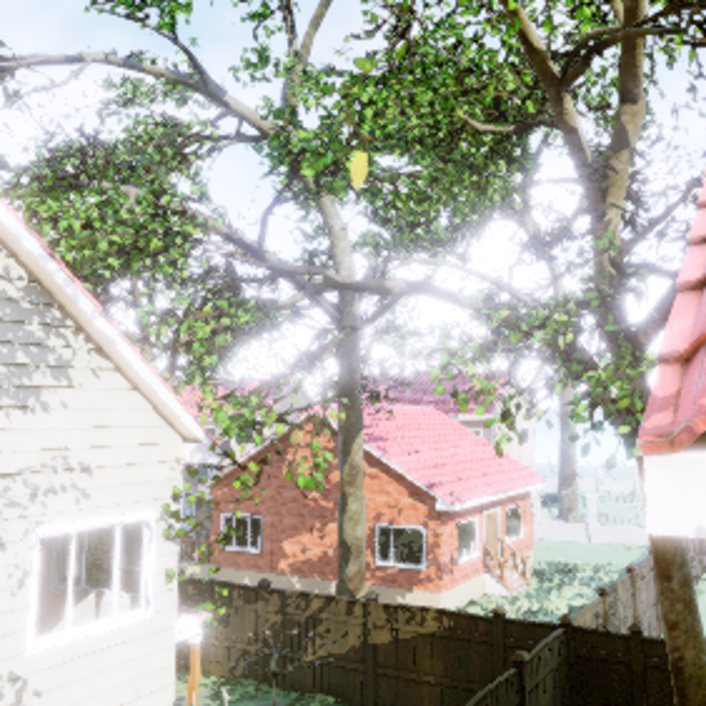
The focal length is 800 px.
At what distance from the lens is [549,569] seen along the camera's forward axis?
35993mm

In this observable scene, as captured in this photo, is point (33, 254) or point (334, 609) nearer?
point (33, 254)

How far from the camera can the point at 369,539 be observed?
2953 centimetres

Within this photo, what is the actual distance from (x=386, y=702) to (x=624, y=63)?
14928mm

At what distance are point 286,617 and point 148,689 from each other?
10.0 meters

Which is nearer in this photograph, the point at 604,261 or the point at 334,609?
the point at 604,261

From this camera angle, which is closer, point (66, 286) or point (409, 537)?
point (66, 286)

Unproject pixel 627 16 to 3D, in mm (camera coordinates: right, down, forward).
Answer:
(4088, -5058, 11439)

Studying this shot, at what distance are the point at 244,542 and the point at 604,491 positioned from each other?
4695 cm

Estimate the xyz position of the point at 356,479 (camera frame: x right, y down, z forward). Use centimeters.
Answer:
(12, 355, 2399)

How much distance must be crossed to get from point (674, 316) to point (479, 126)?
41.9 feet

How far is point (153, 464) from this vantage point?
37.5 ft

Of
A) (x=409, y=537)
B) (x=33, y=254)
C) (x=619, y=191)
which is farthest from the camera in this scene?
(x=409, y=537)

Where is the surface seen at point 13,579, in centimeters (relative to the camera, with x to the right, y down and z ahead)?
(-385, 251, 946)

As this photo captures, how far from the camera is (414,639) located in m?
19.2

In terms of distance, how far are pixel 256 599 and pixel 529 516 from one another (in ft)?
59.5

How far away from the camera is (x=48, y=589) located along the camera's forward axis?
13.0 meters

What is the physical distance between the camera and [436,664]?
62.0 feet

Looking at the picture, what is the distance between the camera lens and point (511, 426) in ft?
27.1

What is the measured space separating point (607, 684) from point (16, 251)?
46.7 feet

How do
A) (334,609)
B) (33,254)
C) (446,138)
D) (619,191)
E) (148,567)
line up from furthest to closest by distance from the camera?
(334,609), (446,138), (619,191), (148,567), (33,254)

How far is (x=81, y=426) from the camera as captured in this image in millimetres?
10286

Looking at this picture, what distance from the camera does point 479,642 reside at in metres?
18.4
